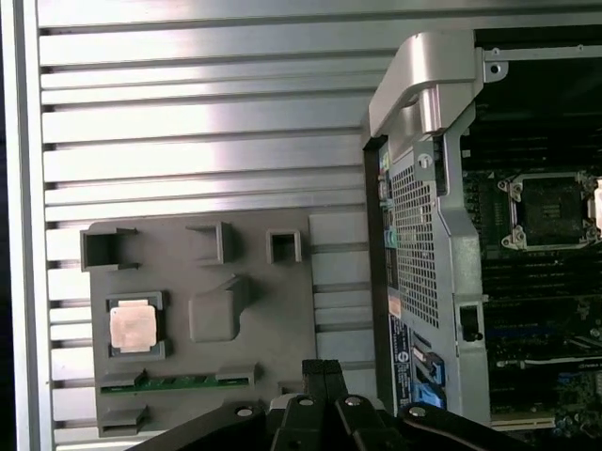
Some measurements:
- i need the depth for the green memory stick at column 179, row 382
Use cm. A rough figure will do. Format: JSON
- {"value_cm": 35}
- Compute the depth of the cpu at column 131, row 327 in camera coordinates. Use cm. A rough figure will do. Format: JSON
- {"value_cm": 35}
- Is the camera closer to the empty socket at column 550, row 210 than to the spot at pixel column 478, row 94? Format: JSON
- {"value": false}
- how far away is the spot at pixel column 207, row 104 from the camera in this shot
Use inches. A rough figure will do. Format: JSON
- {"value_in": 15}
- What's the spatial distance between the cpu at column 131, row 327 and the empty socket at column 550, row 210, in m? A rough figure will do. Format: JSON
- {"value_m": 0.42}
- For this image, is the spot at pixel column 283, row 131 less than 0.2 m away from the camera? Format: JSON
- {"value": false}
